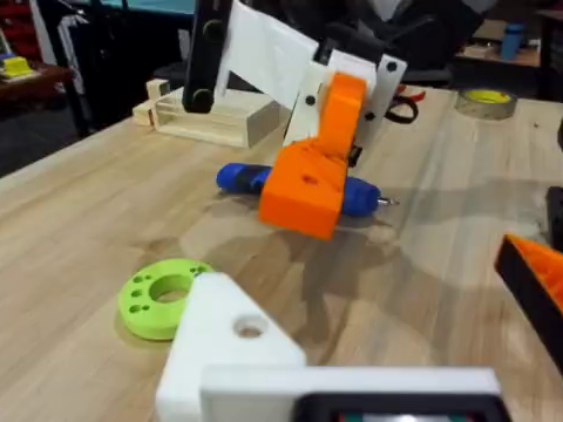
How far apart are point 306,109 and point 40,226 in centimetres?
36.5

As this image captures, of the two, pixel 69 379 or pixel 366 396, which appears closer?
pixel 366 396

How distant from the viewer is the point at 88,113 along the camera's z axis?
2.799 meters

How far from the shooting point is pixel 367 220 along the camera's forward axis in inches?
19.59

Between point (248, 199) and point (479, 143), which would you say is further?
point (479, 143)

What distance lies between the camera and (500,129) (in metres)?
0.714

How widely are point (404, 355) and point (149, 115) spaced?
607 mm

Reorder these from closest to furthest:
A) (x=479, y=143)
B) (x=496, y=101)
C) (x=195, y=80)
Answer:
1. (x=195, y=80)
2. (x=479, y=143)
3. (x=496, y=101)

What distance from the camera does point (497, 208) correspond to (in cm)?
51.3

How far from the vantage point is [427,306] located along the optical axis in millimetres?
381

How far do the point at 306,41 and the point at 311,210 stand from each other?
18.8 centimetres

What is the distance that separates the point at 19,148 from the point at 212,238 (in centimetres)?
280.7

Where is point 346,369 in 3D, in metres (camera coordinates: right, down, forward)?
(0.016, 0.040, 0.105)

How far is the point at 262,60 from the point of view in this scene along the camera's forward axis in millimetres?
360

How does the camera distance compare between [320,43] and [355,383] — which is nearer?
[355,383]

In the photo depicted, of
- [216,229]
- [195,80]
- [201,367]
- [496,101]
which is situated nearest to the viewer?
[201,367]

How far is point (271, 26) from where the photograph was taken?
1.139 feet

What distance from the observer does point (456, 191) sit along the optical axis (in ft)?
1.797

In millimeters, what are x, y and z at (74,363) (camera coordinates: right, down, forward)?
(-163, 121, 345)

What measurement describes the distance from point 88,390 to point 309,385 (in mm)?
283

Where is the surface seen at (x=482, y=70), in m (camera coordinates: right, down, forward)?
(0.970, -0.675, 2.017)

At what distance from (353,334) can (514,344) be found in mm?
132

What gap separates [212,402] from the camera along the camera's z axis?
0.106 m
